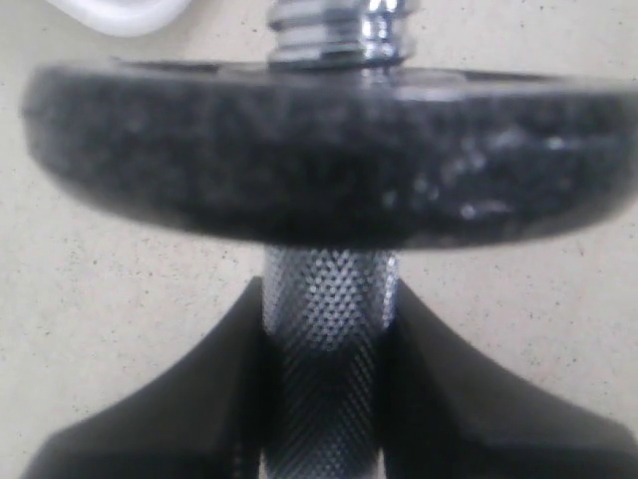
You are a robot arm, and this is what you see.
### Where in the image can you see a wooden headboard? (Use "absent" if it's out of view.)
absent

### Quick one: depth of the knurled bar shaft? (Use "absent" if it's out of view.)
~3.5 in.

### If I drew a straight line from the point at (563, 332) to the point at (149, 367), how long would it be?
~6.1 in.

